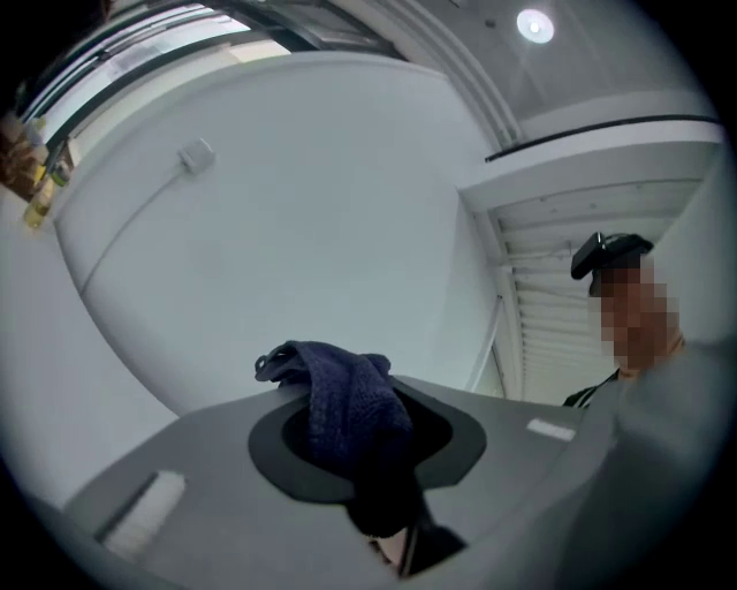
Question: In the actual world, point 434,138 is how far from point 471,225? Use a full sentence.
Answer: A straight line from point 434,138 to point 471,225 would be 66.0 centimetres long.

Question: Give me the direct distance from point 471,166 to point 366,246. Use a full sentence.
Answer: Point 366,246 lies at a distance from point 471,166 of about 143.5 centimetres.

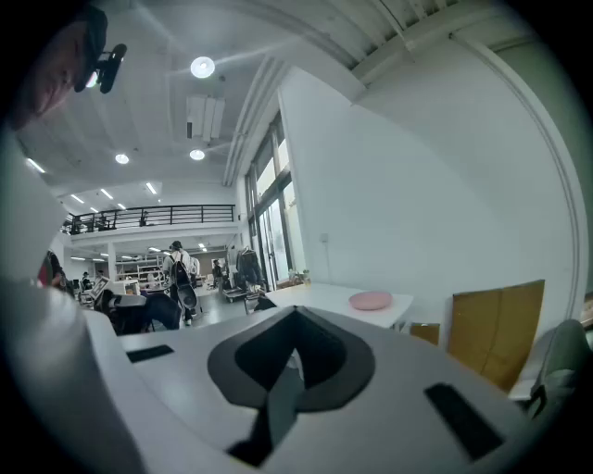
Question: In the actual world, point 342,157 is how far from point 211,314? Use a full sentence.
Answer: A straight line from point 342,157 to point 211,314 would be 386.3 centimetres long.

Question: Give me the direct distance from the tabletop seen at 315,294 to the small pink disc seen at 371,300. Use a full sentence.
Answer: The small pink disc seen at 371,300 lies at a distance from the tabletop seen at 315,294 of about 49.5 centimetres.

